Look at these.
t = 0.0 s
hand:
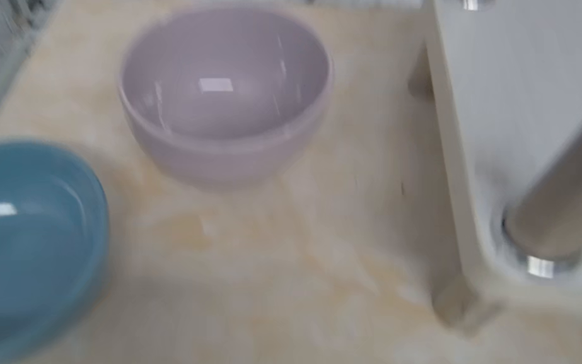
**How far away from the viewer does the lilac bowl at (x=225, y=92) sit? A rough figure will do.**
0.27 meters

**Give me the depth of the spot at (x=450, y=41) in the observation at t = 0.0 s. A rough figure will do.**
0.25 meters

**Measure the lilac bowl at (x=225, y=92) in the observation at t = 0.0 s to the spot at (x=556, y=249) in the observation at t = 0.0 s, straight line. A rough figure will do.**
0.18 meters

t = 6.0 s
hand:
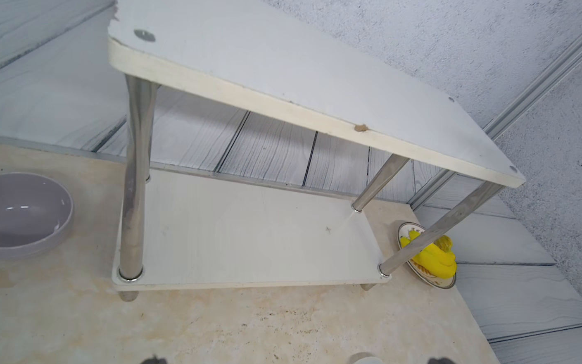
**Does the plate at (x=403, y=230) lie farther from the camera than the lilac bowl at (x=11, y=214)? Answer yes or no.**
yes

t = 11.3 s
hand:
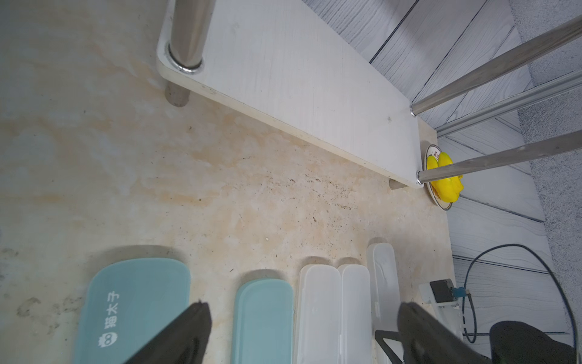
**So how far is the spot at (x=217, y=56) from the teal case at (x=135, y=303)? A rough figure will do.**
0.23 meters

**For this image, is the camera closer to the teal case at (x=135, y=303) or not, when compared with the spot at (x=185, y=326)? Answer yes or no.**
no

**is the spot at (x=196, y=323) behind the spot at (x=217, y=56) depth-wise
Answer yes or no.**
no

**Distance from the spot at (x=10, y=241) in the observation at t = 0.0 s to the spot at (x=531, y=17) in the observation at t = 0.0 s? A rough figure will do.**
0.30 meters

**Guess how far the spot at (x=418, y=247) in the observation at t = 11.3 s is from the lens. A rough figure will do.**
0.52 meters

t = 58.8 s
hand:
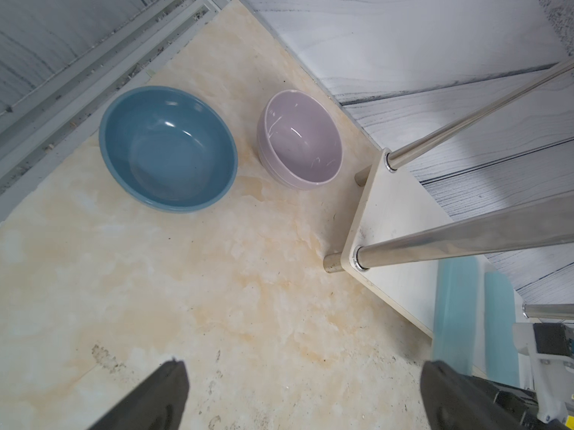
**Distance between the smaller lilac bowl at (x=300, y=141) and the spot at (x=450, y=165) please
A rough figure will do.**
0.32 meters

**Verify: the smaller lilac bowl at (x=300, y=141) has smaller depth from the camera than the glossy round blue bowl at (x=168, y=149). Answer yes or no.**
no

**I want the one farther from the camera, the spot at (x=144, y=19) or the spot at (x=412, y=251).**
the spot at (x=144, y=19)

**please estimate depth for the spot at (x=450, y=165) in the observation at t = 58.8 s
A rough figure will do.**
0.47 meters

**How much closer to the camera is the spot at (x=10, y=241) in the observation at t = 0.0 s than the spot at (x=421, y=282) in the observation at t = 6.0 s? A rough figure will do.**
0.49 meters

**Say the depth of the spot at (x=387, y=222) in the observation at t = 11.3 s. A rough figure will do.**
0.46 meters

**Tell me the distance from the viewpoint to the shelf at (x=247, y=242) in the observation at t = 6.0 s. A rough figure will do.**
0.46 meters

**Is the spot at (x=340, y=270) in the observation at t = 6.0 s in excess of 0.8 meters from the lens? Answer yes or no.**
no

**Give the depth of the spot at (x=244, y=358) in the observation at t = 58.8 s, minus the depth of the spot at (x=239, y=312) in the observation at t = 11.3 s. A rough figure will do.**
0.04 meters

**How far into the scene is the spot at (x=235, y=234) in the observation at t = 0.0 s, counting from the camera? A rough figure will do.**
0.23 meters

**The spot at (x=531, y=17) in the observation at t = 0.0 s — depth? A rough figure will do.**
0.26 meters

